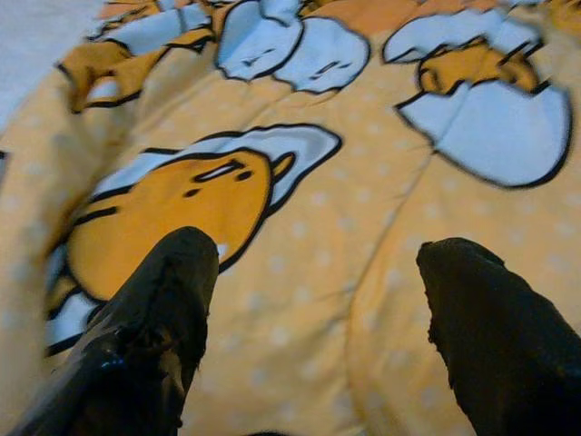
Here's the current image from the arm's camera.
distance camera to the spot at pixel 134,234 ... 25.2 cm
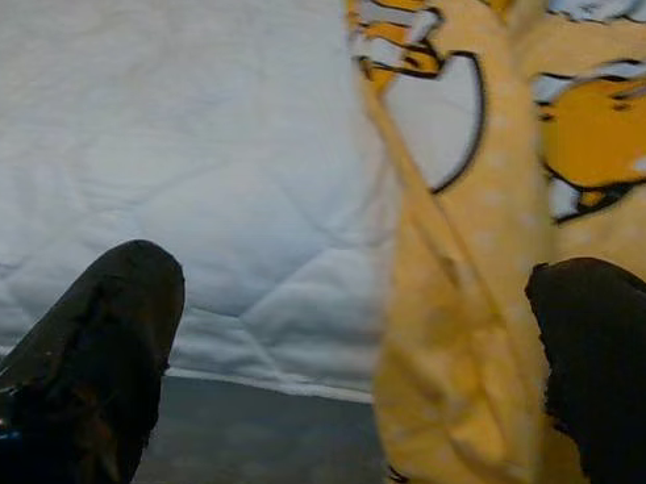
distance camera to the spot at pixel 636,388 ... 7.2 cm
